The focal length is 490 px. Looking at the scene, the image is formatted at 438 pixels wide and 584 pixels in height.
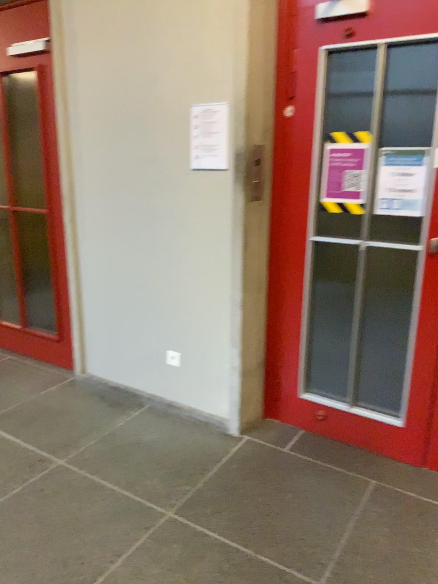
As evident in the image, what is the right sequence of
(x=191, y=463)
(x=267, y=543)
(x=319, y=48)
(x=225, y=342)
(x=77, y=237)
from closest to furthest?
(x=267, y=543) → (x=319, y=48) → (x=191, y=463) → (x=225, y=342) → (x=77, y=237)

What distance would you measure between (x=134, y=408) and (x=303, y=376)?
102 centimetres

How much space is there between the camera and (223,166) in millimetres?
2375

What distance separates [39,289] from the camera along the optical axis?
4.09 m

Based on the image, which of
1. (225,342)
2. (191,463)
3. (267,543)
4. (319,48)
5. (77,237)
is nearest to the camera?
(267,543)

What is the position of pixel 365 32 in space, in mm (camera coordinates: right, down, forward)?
(640, -1104, 2117)

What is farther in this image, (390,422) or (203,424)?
(203,424)

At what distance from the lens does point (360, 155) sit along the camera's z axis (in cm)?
231

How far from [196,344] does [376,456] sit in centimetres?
110

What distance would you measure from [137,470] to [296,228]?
1.43 m

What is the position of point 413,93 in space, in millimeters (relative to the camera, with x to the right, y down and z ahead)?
(1690, -1666, 4219)

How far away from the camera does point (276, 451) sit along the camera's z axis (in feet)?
8.17

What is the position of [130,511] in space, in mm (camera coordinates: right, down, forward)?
(-373, 955, 2061)

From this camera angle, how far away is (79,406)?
9.61ft

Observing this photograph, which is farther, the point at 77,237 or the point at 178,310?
the point at 77,237

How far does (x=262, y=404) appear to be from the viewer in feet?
8.98

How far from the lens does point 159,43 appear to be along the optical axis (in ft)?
7.98

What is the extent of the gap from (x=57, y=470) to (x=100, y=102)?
1.95 metres

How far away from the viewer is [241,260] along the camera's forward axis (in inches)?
97.0

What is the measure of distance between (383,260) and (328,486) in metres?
2.76

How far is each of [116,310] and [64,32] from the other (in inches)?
63.9

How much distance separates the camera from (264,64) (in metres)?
2.24

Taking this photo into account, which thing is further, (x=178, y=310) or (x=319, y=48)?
(x=178, y=310)
